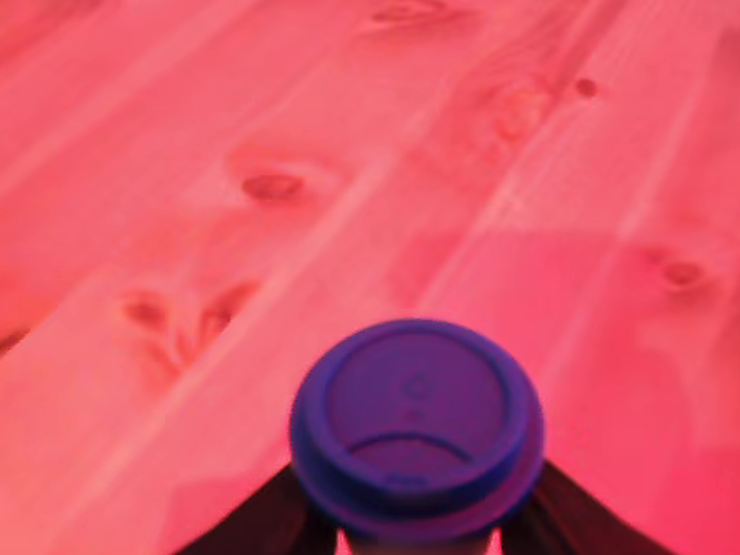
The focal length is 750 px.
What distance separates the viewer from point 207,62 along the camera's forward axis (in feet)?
1.028

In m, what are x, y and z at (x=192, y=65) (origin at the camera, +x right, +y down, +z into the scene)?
(-0.072, -0.087, 0.311)

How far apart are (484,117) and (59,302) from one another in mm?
179

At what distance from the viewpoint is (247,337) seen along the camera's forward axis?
239 millimetres

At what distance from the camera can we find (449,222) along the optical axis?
27.7 cm

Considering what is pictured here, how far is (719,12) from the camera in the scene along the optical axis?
0.377m

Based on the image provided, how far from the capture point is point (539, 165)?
0.300m

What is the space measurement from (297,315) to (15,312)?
0.086 m

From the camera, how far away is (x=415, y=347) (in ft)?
0.362

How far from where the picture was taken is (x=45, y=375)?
0.224m

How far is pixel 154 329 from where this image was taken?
0.777 feet

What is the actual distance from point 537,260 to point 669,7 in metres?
0.188

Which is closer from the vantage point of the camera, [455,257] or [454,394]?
[454,394]

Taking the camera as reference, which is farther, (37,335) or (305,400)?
(37,335)

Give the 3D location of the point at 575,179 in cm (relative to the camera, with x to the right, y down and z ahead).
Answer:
(8.2, -3.9, 29.7)

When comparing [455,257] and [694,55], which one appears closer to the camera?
[455,257]

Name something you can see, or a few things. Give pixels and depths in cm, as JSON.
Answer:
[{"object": "coffee capsule", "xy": [415, 424], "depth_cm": 10.1}]

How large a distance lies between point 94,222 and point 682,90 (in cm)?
25.5
